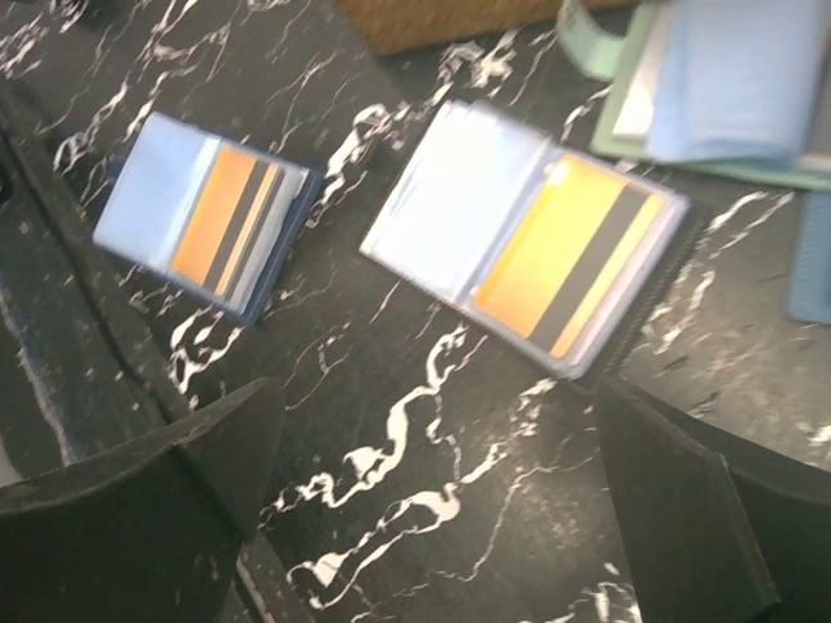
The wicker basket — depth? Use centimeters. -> Approximately 30.7 cm.
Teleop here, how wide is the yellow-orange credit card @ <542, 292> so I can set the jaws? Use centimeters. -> Probably around 5.3 cm.
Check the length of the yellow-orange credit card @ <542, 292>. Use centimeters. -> It comes to about 8.7 cm.
